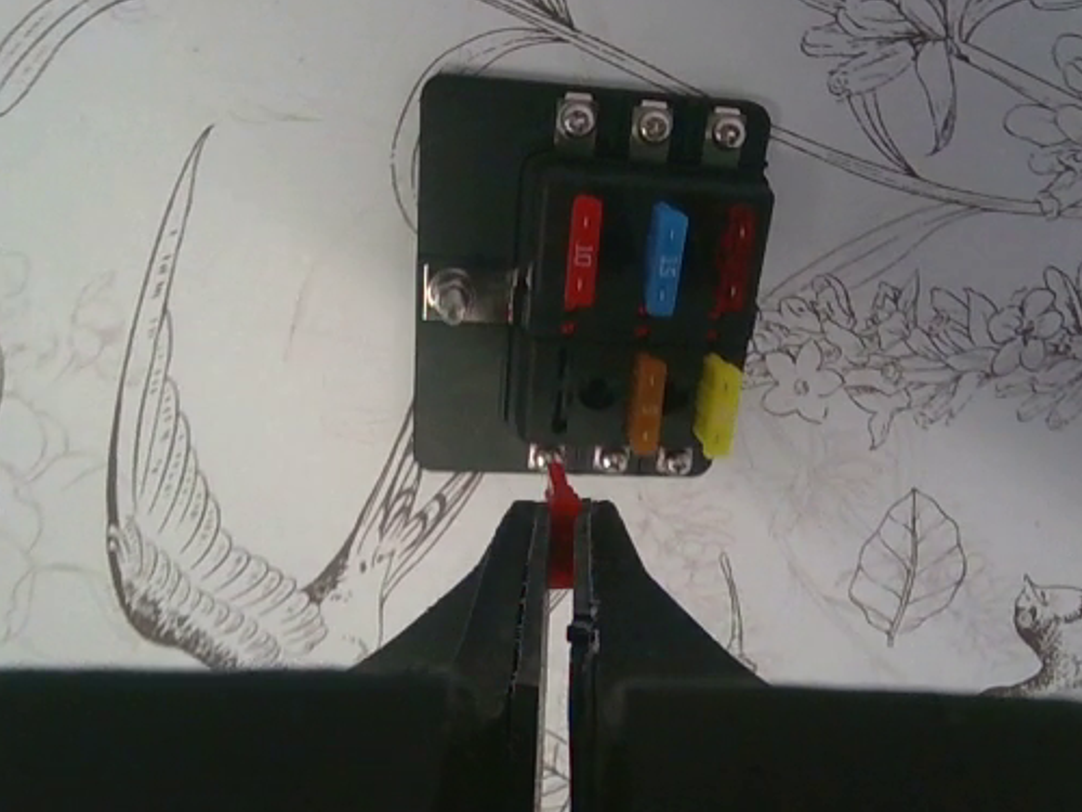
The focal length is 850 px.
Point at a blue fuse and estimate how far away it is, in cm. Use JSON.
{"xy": [667, 232], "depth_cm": 15.4}
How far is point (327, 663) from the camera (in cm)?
22.0
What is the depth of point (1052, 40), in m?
0.178
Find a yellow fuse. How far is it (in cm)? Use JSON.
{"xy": [721, 382], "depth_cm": 17.0}
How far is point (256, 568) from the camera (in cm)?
20.6
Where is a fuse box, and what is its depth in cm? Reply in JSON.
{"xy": [591, 243], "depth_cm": 15.7}
